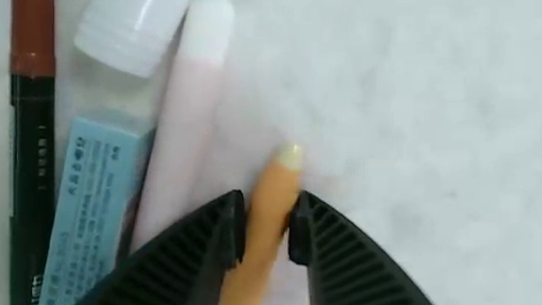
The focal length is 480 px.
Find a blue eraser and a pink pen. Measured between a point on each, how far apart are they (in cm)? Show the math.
Blue eraser: at (91, 205), depth ≈ 13.0 cm
Pink pen: at (186, 121), depth ≈ 13.3 cm
Difference across the image ≈ 3.4 cm
Depth difference = 13.3 − 13.0 = 0.3 cm
Distance = √(difference across the image² + depth difference²) = √(3.4² + 0.3²) = 3.4 cm
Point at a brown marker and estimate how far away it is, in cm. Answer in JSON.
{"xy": [30, 133], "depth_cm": 13.4}
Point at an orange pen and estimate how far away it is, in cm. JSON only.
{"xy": [280, 181], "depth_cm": 13.5}
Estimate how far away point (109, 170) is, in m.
0.13
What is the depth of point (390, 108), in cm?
14.2
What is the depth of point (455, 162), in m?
0.14
